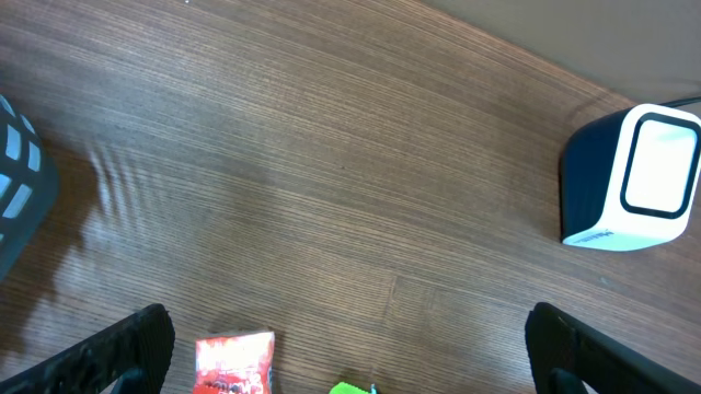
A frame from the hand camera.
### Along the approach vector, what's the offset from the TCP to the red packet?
Around 94 mm.

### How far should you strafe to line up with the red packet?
77 mm to the left.

